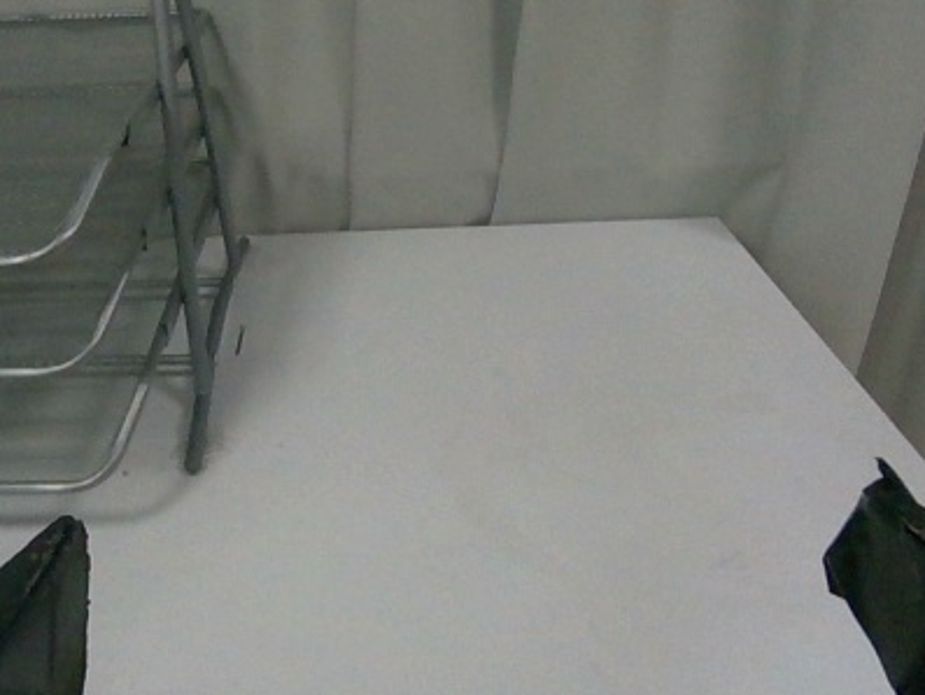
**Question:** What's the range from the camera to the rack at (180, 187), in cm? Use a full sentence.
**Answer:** The rack at (180, 187) has a depth from the camera of 51.5 cm.

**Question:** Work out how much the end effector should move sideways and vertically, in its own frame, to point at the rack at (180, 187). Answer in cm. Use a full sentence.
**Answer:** Aligning the claw with the rack at (180, 187) in gripper coordinates takes 10.6 cm left and 12.9 cm down.

